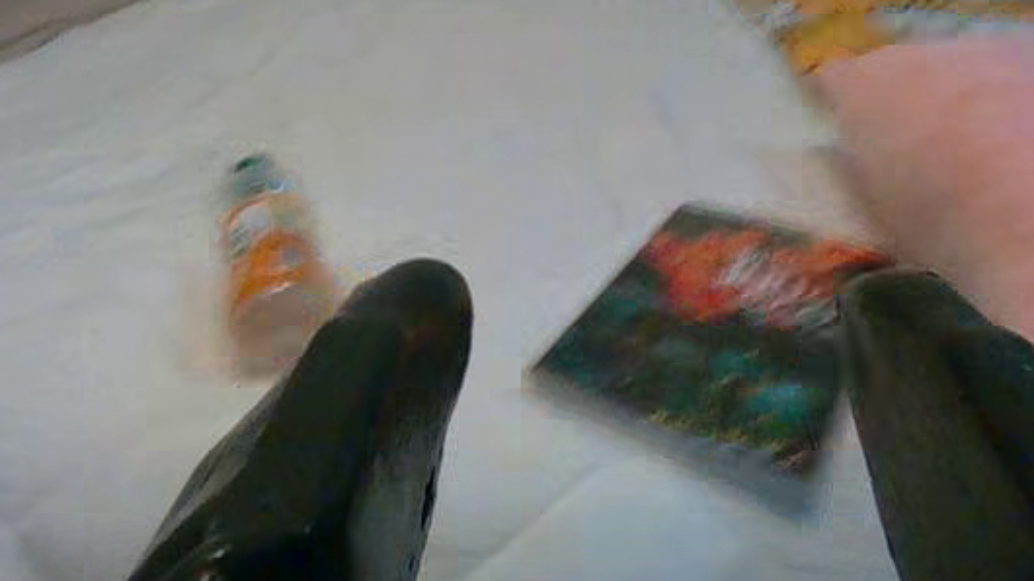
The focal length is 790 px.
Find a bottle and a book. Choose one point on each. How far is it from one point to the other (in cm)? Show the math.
Bottle: pixel (281, 289), depth: about 38.1 cm
Book: pixel (703, 353), depth: about 40.8 cm
Gap in the image plane: about 21.0 cm
Depth gap = 40.8 - 38.1 = 2.7 cm
Total distance = sqrt(gap in the image plane^2 + depth gap^2) = sqrt(21.0^2 + 2.7^2) = 21.2 cm
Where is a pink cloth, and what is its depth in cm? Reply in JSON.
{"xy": [988, 143], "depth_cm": 40.9}
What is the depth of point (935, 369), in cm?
7.7
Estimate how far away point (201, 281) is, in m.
0.443
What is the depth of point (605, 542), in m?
0.342
